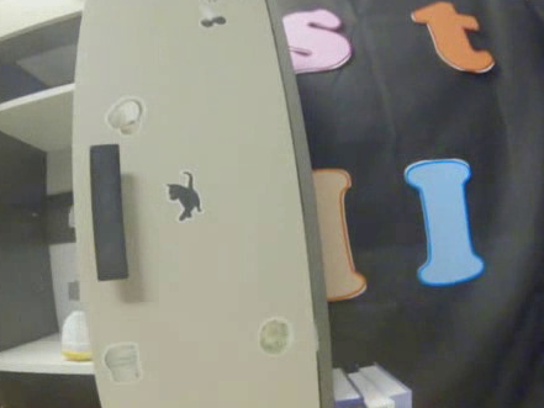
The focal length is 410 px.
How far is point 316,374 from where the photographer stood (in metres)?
0.183

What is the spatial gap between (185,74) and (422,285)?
0.307 meters

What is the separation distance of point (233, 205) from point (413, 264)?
248 millimetres

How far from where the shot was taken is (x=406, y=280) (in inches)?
14.41

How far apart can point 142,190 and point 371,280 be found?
26.7cm

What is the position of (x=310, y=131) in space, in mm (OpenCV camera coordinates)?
(39, -83, 388)

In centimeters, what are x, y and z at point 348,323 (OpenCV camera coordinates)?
(7.7, 13.1, 36.5)

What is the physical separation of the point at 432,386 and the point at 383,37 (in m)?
0.436

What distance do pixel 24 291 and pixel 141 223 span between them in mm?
194

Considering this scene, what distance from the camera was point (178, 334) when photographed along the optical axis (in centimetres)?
16.3

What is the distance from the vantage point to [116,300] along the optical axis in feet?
0.508

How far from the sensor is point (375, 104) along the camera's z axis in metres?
0.389

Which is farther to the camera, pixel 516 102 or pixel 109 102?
pixel 516 102

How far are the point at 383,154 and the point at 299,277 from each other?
23.4 centimetres

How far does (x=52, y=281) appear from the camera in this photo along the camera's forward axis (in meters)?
0.324

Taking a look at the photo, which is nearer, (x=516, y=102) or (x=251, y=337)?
(x=251, y=337)

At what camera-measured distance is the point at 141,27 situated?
0.188 meters

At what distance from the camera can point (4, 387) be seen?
20.2cm

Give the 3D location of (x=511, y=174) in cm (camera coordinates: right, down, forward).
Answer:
(25.6, -4.6, 36.7)

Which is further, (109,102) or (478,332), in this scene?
(478,332)

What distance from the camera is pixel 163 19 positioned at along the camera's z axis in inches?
7.66
